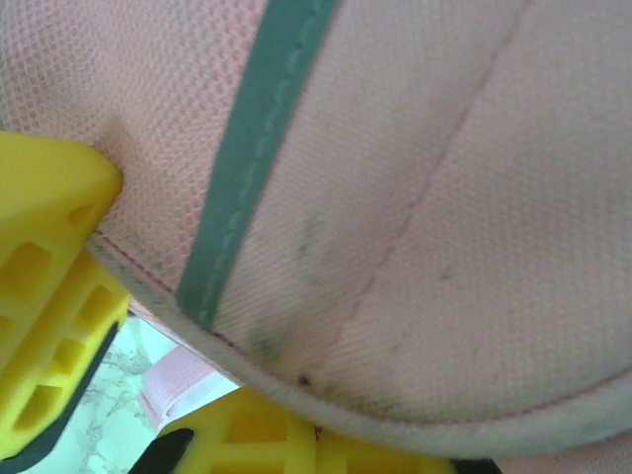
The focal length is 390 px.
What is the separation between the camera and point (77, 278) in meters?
0.08

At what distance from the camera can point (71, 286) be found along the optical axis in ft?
0.27

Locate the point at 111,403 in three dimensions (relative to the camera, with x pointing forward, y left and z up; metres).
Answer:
(0.260, 0.138, -0.110)

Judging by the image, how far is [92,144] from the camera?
0.267 feet

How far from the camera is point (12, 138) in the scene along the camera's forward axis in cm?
7.0

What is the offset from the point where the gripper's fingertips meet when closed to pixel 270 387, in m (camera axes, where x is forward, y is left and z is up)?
(-0.027, 0.008, 0.011)

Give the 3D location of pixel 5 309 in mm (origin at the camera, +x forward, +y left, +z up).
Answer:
(65, 52, -12)

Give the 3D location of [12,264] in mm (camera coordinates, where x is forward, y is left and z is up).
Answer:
(63, 50, -4)

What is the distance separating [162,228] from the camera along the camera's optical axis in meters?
0.07

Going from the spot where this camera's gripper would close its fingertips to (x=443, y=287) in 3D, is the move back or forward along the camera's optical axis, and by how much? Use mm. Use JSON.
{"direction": "back", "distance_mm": 34}

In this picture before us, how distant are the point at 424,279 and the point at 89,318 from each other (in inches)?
2.94

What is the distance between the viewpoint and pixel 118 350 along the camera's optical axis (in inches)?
10.08

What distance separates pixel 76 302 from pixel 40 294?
15mm

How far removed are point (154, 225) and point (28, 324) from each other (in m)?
0.03

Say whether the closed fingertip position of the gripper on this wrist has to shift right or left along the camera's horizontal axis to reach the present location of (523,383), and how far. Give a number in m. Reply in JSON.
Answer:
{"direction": "right", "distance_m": 0.028}

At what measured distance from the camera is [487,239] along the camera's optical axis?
56mm

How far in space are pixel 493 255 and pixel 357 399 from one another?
0.03m

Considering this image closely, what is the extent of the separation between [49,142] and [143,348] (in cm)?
20.1

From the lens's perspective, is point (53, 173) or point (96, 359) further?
point (96, 359)

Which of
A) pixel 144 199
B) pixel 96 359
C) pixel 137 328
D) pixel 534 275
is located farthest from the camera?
pixel 137 328

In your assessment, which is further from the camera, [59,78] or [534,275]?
[59,78]

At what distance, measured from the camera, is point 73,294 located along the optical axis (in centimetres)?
8.3

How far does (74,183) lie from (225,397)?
4.9cm

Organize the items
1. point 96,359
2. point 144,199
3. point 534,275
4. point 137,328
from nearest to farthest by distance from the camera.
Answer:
1. point 534,275
2. point 144,199
3. point 96,359
4. point 137,328

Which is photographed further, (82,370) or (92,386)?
(92,386)

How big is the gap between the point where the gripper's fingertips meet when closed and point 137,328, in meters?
0.19

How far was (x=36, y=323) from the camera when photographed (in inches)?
3.01
